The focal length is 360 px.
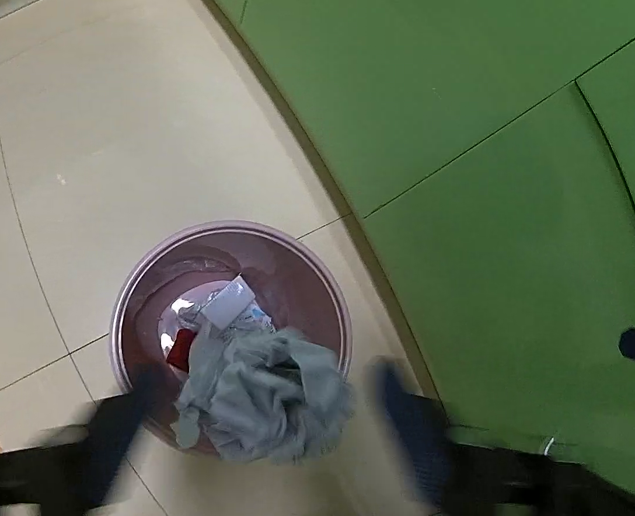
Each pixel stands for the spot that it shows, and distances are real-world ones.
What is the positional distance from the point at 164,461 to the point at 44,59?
28.88 inches

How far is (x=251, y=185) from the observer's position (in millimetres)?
535

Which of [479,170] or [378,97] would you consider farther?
[378,97]

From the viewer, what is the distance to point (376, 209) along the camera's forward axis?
47.8 cm

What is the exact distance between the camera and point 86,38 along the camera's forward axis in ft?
1.587

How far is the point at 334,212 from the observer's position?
0.575m

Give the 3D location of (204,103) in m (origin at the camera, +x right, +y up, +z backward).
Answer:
(-0.180, 0.261, -0.536)

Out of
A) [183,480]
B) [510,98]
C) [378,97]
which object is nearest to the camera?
[510,98]

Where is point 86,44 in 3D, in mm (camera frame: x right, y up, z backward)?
(-412, 415, -482)

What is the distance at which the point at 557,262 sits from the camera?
10.48 inches

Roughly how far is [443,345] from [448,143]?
28.0 cm

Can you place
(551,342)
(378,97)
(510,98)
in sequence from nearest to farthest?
(510,98) < (551,342) < (378,97)

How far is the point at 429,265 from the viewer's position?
433mm

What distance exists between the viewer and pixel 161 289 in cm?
38.7

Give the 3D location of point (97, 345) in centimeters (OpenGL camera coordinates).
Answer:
(-29.6, -11.9, -41.1)

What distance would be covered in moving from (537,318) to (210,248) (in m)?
0.343

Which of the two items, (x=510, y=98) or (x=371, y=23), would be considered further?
(x=371, y=23)

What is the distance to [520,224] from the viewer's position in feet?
0.944

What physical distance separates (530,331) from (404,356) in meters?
0.271

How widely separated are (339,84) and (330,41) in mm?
57

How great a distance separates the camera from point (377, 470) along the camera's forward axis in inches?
20.26

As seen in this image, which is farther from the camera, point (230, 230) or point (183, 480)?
point (183, 480)

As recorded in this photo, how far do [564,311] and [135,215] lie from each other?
0.539 meters
